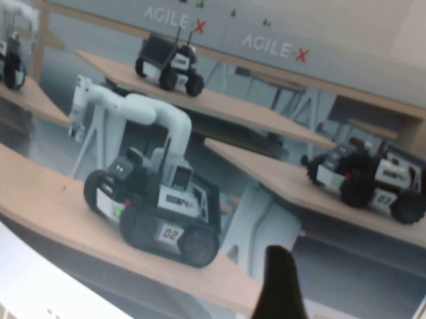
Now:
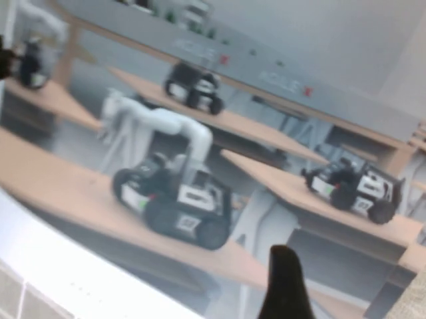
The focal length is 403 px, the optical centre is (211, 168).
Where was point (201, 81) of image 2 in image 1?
[176, 56]
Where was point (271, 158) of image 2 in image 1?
[264, 145]
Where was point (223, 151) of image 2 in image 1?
[207, 141]
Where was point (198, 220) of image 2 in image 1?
[182, 230]
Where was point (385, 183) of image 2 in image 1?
[411, 168]
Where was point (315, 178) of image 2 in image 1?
[320, 167]
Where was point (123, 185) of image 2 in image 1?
[97, 190]
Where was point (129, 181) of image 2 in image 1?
[103, 184]
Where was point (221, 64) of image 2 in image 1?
[198, 32]
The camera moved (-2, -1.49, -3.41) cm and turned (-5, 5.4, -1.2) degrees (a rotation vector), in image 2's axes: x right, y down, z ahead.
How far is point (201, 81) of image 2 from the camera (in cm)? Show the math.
In image 1: (176, 56)
Lens distortion: small
Corrected for the turn = (176, 56) rotated by (5, -5.4, 1.2) degrees = (139, 14)
Disparity in y = 14 - 81 = -67 px
Pixels from centre = 14 - 168 = -154 px
Depth = (focal length · move down - pixels from centre · move ahead) / disparity = (403 · (-1.49) - (-154) · (-3.41)) / (-67) = (-600.47 - 525.14) / (-67) = -1125.61 / (-67) = 16.8 cm
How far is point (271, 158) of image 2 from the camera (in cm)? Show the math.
In image 1: (264, 145)
Lens distortion: small
Corrected for the turn = (264, 145) rotated by (5, -5.4, 1.2) degrees = (227, 110)
Disparity in y = 110 - 158 = -48 px
Pixels from centre = 110 - 168 = -58 px
Depth = (focal length · move down - pixels from centre · move ahead) / disparity = (403 · (-1.49) - (-58) · (-3.41)) / (-48) = (-600.47 - 197.78) / (-48) = -798.25 / (-48) = 16.6 cm
